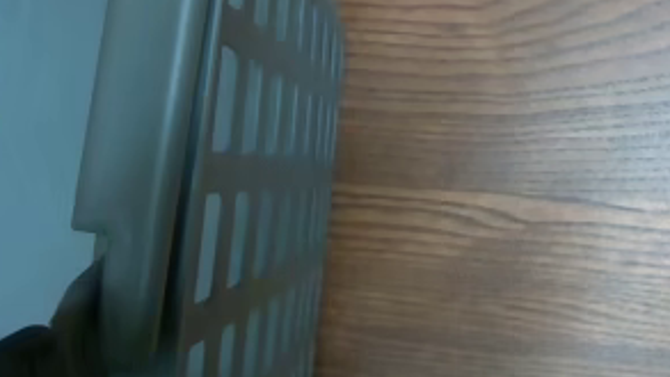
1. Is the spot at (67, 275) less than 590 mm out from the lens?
yes
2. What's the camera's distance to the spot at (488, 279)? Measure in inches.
It's about 14.7 in away.
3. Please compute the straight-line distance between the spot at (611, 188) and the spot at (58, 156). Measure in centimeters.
Straight line: 28.3 cm.
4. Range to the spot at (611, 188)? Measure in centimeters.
35.9 cm or so.
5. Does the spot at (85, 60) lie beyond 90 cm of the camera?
no
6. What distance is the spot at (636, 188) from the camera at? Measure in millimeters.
The camera is 356 mm from the spot at (636, 188).
